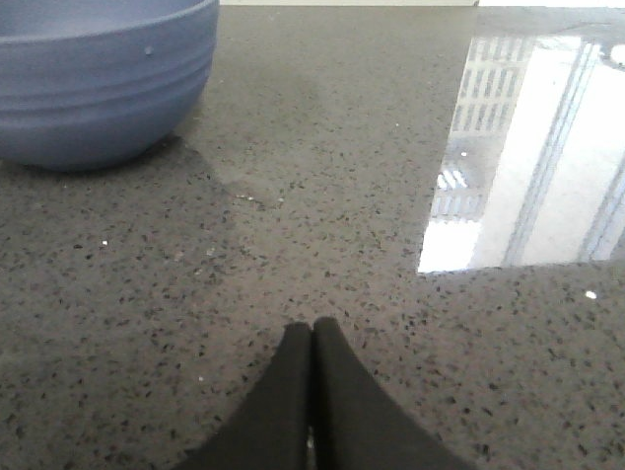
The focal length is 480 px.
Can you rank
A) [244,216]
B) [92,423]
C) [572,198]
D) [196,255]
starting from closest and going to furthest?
[92,423]
[196,255]
[244,216]
[572,198]

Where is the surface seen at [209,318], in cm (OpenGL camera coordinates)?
(-3.6, -2.9, -16.8)

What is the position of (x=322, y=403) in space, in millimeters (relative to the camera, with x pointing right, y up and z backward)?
(2, -31, -90)

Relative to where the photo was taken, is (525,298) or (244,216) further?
(244,216)

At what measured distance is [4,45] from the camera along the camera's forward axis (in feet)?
0.516

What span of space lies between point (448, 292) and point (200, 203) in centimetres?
11.5

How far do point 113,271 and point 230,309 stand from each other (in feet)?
0.163

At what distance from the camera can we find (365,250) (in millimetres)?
199

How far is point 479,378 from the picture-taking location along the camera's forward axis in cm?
15.2

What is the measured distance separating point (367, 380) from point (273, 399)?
0.017 m

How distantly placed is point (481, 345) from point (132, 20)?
0.782 feet

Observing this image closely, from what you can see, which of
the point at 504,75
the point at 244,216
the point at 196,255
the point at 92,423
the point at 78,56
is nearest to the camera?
the point at 92,423

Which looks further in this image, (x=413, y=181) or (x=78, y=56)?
(x=413, y=181)

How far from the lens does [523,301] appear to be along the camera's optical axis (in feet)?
0.589

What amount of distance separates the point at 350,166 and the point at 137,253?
0.380 feet

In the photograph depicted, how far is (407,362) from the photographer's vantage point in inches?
6.15

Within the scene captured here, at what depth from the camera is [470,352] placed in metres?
0.160

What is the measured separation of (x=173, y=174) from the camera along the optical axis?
0.783 feet

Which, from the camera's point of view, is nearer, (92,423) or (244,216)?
(92,423)

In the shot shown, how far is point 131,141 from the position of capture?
216mm

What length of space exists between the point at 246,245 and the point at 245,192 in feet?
0.129

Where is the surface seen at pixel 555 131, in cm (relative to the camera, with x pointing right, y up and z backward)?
(14.7, 6.3, -29.3)

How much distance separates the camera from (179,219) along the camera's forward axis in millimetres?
210
